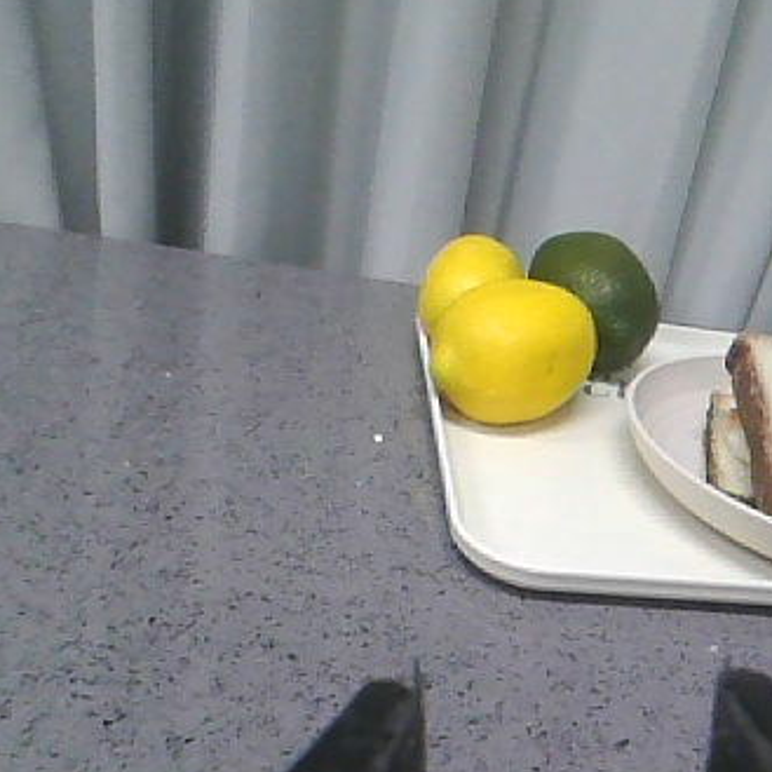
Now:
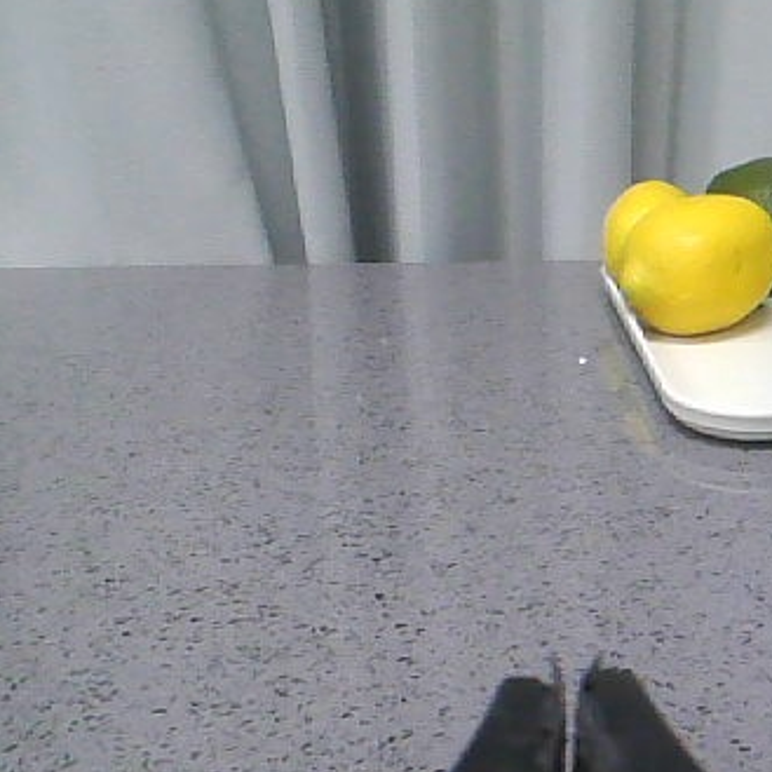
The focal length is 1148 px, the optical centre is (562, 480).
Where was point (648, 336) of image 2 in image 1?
[451, 421]
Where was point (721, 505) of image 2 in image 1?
[484, 679]
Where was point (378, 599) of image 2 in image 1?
out of view
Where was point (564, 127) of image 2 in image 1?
[402, 143]
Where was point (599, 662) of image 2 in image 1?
out of view
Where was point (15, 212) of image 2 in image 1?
out of view
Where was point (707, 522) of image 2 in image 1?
[467, 701]
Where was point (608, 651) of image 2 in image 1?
out of view
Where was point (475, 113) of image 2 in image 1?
[310, 105]
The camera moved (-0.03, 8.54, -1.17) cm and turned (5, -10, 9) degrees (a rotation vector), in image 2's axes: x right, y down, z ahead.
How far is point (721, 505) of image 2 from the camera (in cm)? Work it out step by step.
In image 1: (484, 679)
Lens distortion: small
With the camera's turn undone = (484, 679) rotated by (-5, 10, -9) degrees = (726, 779)
Disparity in y = 779 − 505 = 274 px
Pixels from centre = 779 − 480 = 299 px
Depth = (focal length × move down − pixels from centre × move ahead) ÷ disparity = (1148 × 8.54 − 299 × (-1.17)) ÷ 274 = (9803.92 − (-349.83)) ÷ 274 = 10153.75 ÷ 274 = 37.1 cm
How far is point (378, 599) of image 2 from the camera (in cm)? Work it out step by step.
In image 1: out of view, so can't triangulate
Depth ≈ 31.7 cm
